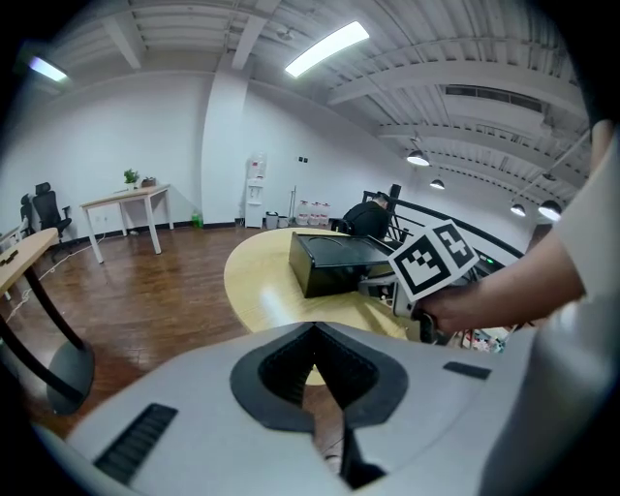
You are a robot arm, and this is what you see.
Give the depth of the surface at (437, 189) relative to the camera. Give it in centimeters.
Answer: Estimated at 418.2 centimeters.
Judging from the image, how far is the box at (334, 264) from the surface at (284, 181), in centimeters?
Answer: My estimate is 285.6 centimeters.
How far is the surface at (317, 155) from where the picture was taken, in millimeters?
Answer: Estimated at 2782 millimeters.
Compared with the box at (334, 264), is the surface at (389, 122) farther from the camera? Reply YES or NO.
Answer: YES
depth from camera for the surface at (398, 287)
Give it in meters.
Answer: 0.165 meters from the camera.
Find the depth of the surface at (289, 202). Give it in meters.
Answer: I'd say 2.940 meters.
